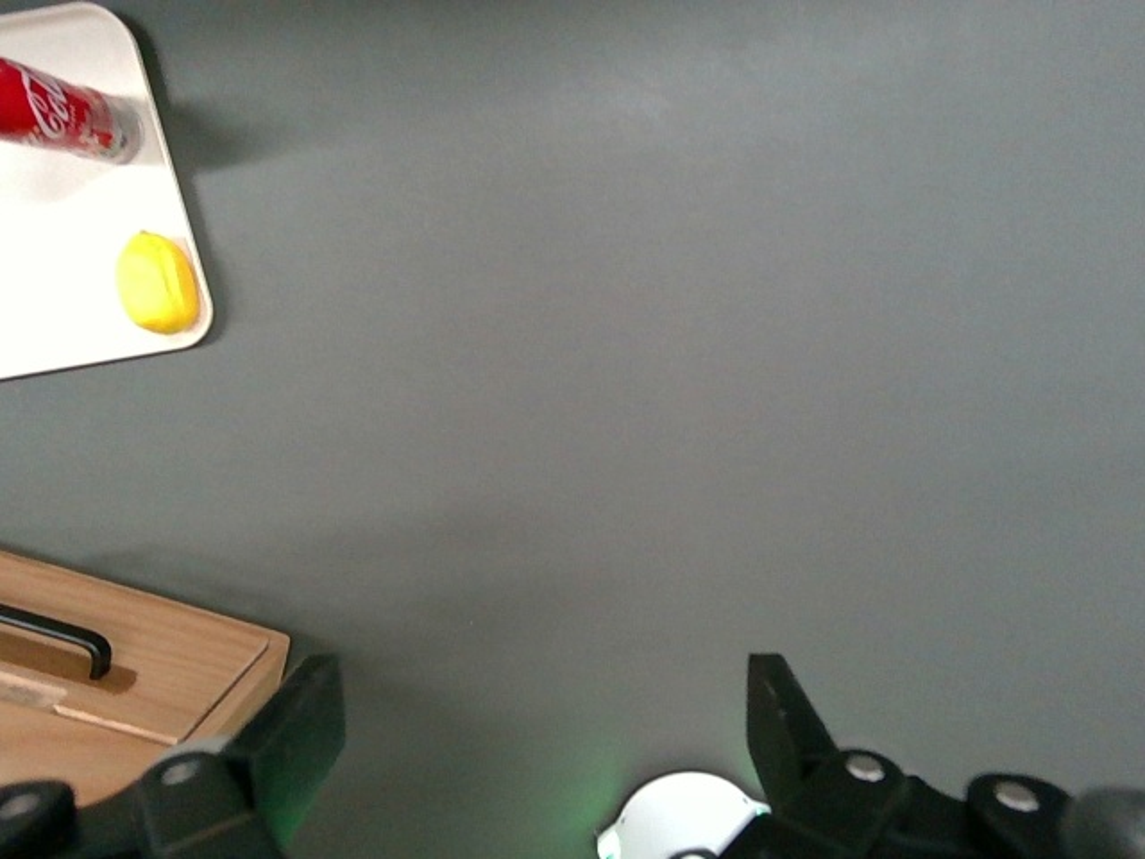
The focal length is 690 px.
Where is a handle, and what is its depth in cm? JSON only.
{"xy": [90, 639], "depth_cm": 53.6}
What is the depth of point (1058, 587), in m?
0.657
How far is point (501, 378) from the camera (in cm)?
60.3
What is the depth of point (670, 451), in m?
0.621
